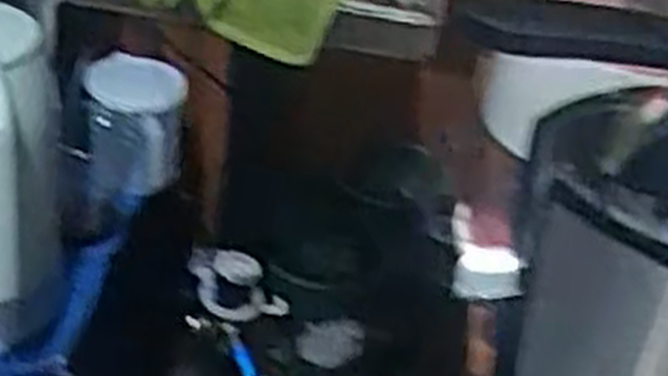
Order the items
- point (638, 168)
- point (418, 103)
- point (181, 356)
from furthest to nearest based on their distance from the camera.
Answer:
point (181, 356) > point (418, 103) > point (638, 168)

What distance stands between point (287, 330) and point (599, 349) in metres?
0.498

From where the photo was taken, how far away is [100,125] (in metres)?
1.073

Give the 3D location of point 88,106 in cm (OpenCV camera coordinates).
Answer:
(-23.5, -7.7, 105.8)

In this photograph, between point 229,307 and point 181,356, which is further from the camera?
point 181,356

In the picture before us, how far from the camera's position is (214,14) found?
666 millimetres

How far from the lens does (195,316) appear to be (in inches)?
41.01

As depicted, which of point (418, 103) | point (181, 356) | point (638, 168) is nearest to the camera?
point (638, 168)

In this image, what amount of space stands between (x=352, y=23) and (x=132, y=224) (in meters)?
0.528

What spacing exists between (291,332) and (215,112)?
21.3cm

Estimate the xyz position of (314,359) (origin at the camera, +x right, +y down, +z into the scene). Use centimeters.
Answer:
(-1.9, 15.7, 104.8)

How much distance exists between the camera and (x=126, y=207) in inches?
44.00

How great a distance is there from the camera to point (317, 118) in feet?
3.479

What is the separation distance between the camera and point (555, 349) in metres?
0.595

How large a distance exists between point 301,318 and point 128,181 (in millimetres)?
224

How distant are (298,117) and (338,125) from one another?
0.126 ft

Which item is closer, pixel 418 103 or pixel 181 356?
pixel 418 103

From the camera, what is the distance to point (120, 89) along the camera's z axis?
108.2 cm

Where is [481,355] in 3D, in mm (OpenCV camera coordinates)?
(97, 111, 772)

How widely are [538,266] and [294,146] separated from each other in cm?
53.8

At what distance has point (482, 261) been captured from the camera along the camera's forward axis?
62.8 centimetres

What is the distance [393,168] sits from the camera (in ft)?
3.526
